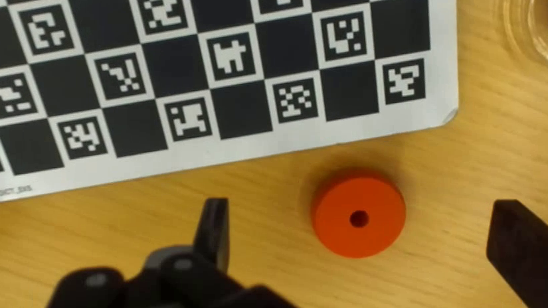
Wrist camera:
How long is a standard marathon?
About 42.2 kilometres
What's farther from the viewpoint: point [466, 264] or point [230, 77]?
Point [466, 264]
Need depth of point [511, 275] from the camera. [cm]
About 14.7 cm
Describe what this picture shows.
A round orange-red piece with a hole in its middle sits on a light wooden surface near a black and white marker board, with dark gripper parts at the edges.
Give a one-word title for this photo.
Workspace
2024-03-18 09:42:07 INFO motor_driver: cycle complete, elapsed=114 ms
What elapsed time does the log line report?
The log line reports an elapsed time of 114 ms.
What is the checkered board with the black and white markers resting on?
It is resting on a wooden surface.
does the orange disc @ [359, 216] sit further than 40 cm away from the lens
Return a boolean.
False
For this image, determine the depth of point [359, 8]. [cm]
About 16.7 cm
